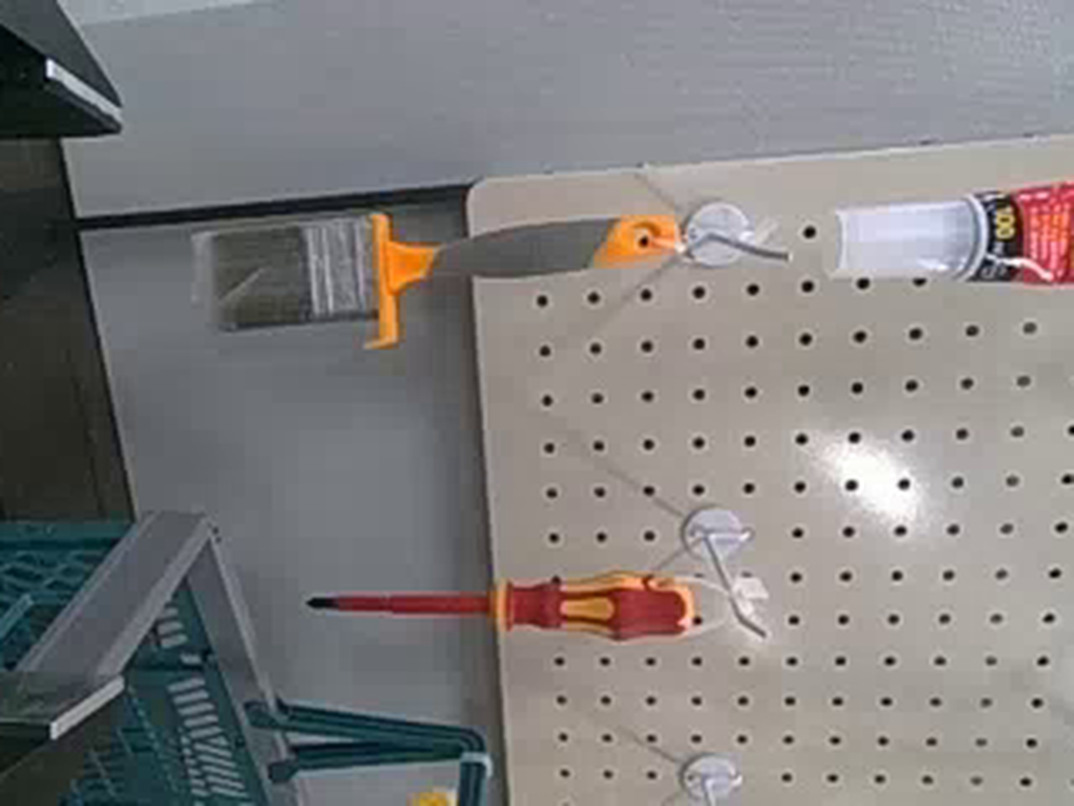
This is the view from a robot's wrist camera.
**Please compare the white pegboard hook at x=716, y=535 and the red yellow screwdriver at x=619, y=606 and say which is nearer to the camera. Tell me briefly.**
The nearer one is the red yellow screwdriver.

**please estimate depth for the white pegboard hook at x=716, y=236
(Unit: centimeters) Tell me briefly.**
Roughly 38.1 cm.

